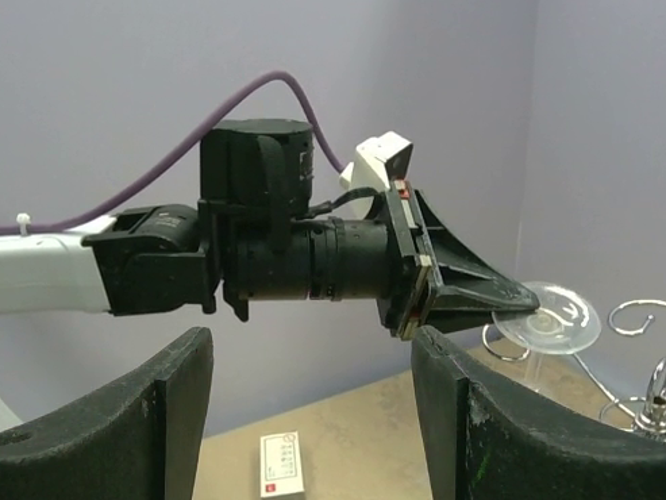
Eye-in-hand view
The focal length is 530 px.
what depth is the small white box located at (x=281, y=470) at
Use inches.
approx. 26.9in

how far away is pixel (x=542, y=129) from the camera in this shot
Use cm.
approx. 89.5cm

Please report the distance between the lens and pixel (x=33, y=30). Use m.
approx. 0.609m

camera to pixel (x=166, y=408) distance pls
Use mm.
approx. 100mm

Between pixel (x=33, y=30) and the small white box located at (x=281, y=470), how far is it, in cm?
approx. 61.7cm

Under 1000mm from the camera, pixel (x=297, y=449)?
yes

